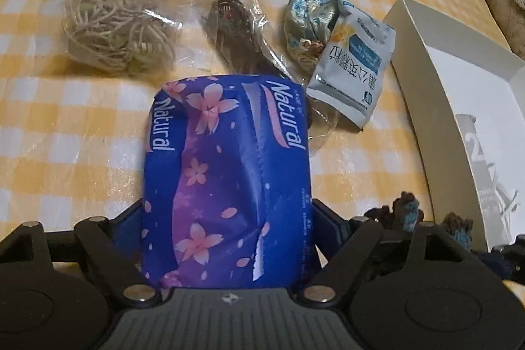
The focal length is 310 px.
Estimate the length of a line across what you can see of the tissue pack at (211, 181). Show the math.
True size ≈ 7.6 cm
Endpoints: (143, 181), (310, 181)
Size in the image = 310 - 143 = 167 px
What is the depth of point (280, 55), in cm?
23.6
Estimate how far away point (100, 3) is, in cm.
18.1
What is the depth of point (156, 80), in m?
0.203
